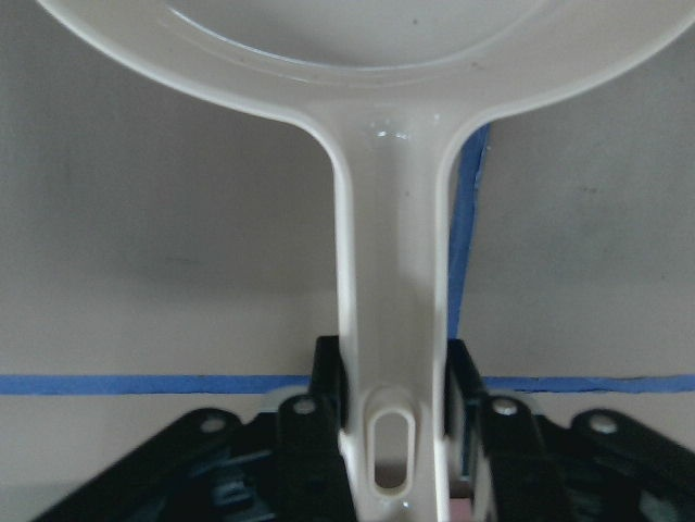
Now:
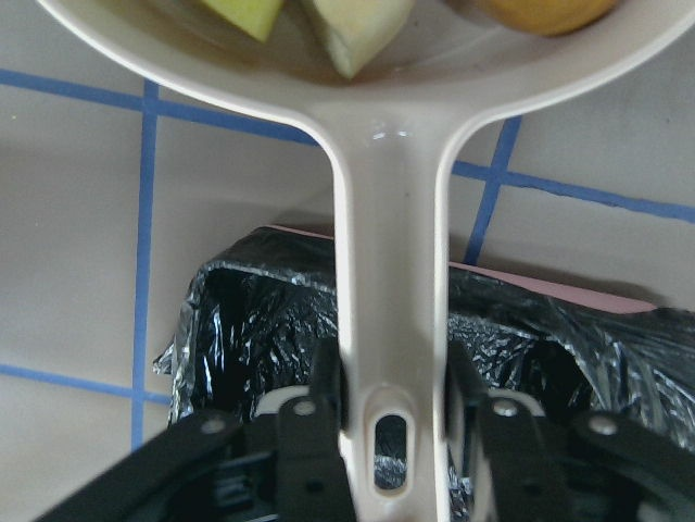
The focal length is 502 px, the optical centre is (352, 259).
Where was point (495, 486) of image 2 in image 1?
on the gripper
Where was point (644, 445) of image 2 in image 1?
on the gripper
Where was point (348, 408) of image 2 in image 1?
moved
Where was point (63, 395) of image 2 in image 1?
out of view
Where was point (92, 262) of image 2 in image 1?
out of view
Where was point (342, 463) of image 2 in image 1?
on the gripper
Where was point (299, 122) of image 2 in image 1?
moved
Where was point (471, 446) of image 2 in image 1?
on the gripper
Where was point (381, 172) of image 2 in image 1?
moved
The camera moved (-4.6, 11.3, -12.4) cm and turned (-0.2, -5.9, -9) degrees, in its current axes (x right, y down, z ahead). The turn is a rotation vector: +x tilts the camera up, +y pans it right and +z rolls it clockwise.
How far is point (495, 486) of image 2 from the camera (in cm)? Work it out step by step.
Same point in image 1: it moves with the camera, so can't triangulate
Depth ~ 8.3 cm
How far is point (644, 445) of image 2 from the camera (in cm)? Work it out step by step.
Same point in image 1: it moves with the camera, so can't triangulate
Depth ~ 9.7 cm
